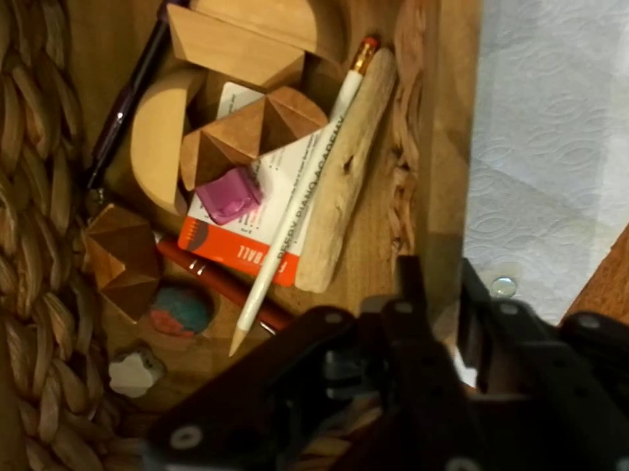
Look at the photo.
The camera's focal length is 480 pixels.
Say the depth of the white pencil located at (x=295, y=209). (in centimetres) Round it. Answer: 24 cm.
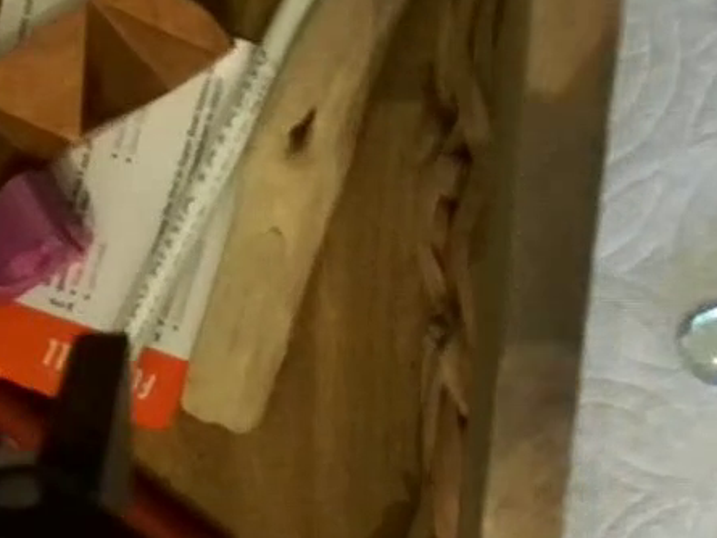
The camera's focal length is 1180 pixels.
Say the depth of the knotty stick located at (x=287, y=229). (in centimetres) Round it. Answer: 25 cm.
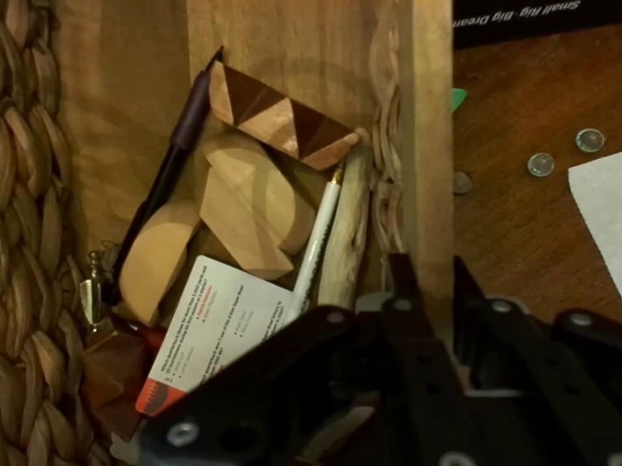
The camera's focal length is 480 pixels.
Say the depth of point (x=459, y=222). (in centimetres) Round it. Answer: 36 cm.
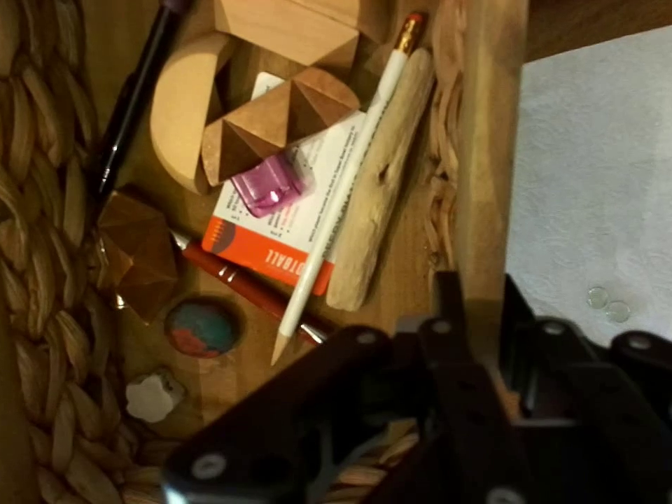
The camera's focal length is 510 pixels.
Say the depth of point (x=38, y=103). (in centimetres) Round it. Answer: 22 cm.
